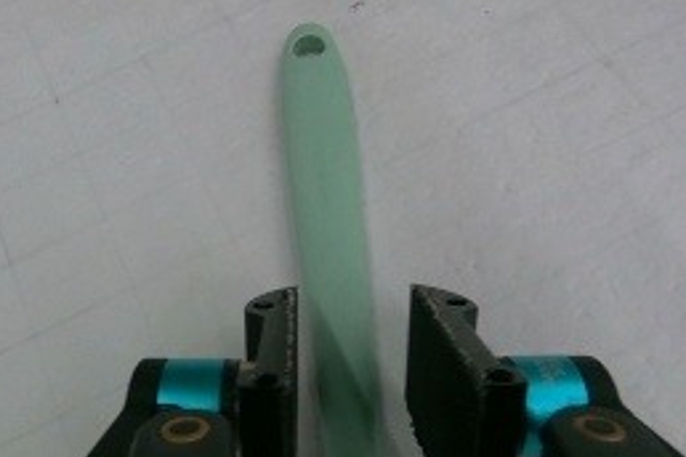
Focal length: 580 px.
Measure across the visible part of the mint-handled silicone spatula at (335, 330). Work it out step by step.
Real size ≈ 1.2 cm
Edges: (313, 332), (374, 327)
Size in pixels = sqrt((374 - 313)^2 + (332 - 327)^2) = 61 px
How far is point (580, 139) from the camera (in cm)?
12.5
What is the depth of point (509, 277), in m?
0.12
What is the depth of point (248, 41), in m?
0.14
